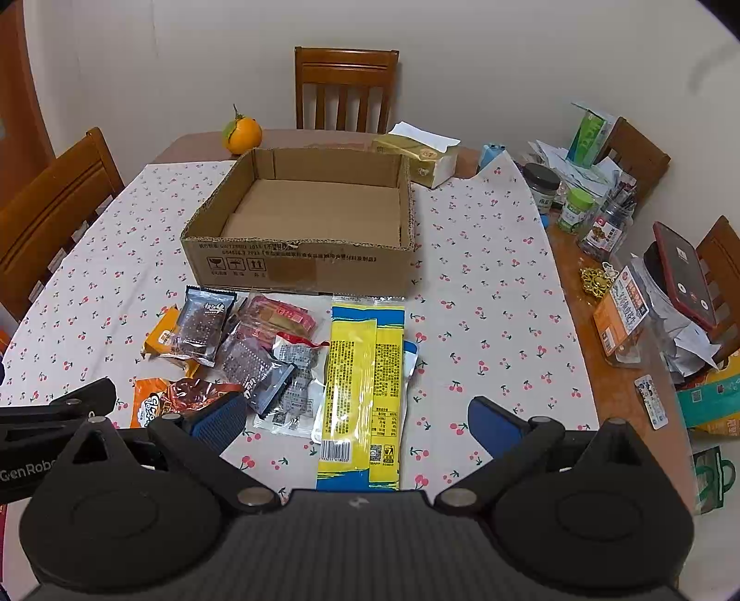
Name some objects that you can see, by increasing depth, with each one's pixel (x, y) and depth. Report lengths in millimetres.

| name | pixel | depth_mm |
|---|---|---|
| orange snack packet | [148, 393] | 295 |
| yellow blue plastic package | [366, 345] | 303 |
| dark snack packet | [198, 334] | 305 |
| orange snack packet | [157, 343] | 307 |
| dark snack packet | [241, 359] | 308 |
| red snack packet | [263, 317] | 344 |
| cardboard box | [336, 221] | 469 |
| green lid jar | [579, 201] | 478 |
| black lid jar | [544, 183] | 492 |
| tissue box | [429, 168] | 531 |
| orange fruit | [243, 134] | 575 |
| wooden chair | [364, 70] | 1024 |

